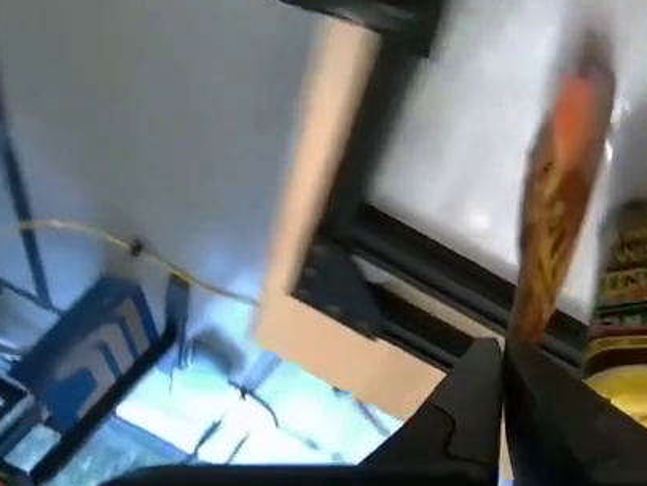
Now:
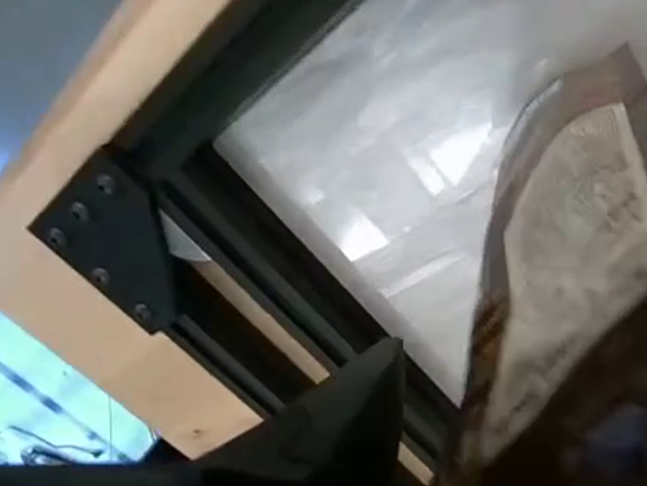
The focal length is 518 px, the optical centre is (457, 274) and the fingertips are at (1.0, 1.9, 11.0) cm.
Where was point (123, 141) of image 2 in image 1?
[324, 220]
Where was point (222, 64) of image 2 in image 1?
[356, 152]
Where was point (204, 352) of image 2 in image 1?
[407, 342]
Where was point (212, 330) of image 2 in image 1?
[409, 326]
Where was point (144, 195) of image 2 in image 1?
[341, 249]
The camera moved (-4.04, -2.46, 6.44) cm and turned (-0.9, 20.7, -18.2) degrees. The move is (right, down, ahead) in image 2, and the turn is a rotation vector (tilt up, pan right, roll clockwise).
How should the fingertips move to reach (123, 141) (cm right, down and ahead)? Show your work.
In image 1: (324, 220)
Lens distortion: small, but the point shifts too little to triangulate reliably
Depth by eye: about 16.5 cm
Right of the camera: about -10.8 cm
Down from the camera: about -4.3 cm
From the fingertips = (right, down, depth) - fingertips = (-10.8, -4.3, 16.5) - (1.0, 1.9, 11.0) = (-11.8, -6.2, 5.5) cm
Would the fingertips close on that exact spot? no
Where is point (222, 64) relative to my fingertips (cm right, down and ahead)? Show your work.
In image 1: (356, 152)
Lens distortion: small
With the camera's turn undone = (356, 152) rotated by (0.9, -20.7, 18.2) degrees = (194, 65)
Shift in x = 194 - 222 = -28 px
Pixels from centre = 194 - 457 = -263 px
Depth = (focal length * move right - pixels from centre * move ahead) / shift = (518 * (-4.04) - (-263) * 6.44) / (-28) = (-2092.72 - (-1693.72)) / (-28) = -399 / (-28) = 14.2 cm
Right of the camera: about -6.6 cm
Down from the camera: about -5.9 cm
From the fingertips = (right, down, depth) - fingertips = (-6.6, -5.9, 14.2) - (1.0, 1.9, 11.0) = (-7.6, -7.8, 3.2) cm
Would the fingertips close on that exact spot? no
